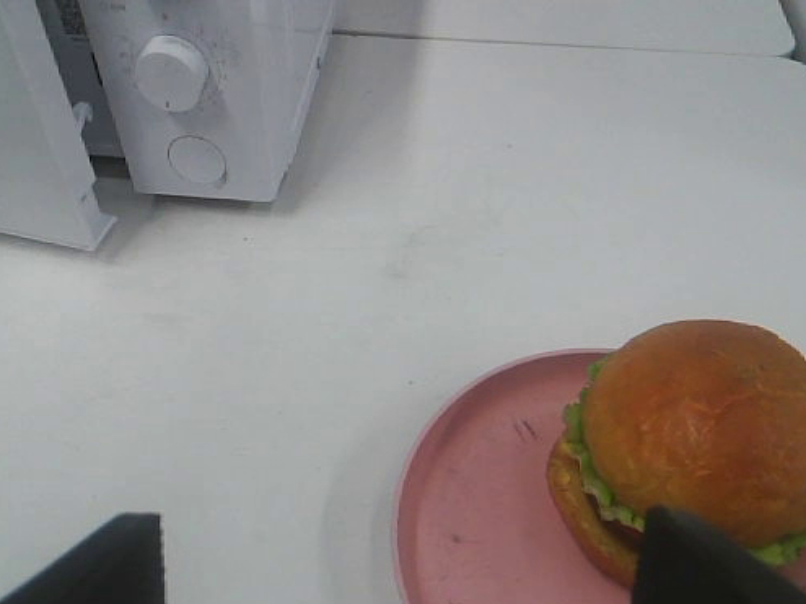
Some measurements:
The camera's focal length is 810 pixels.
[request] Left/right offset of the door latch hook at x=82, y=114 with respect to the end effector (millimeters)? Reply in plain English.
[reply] The lateral shift required before the jaws line up with the door latch hook at x=82, y=114 is 177 mm to the left.
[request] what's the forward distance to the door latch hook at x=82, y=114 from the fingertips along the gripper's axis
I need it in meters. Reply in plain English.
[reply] The approach-axis offset between the TCP and the door latch hook at x=82, y=114 is 0.403 m.
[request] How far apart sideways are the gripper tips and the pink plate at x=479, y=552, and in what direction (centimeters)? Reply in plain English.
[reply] The TCP must translate sideways to align with the pink plate at x=479, y=552, by 4.2 cm to the right.
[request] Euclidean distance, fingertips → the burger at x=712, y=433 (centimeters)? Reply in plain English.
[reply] The burger at x=712, y=433 is located 22.5 cm from the end effector's fingertips.
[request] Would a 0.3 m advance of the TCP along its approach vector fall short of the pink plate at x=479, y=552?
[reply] No.
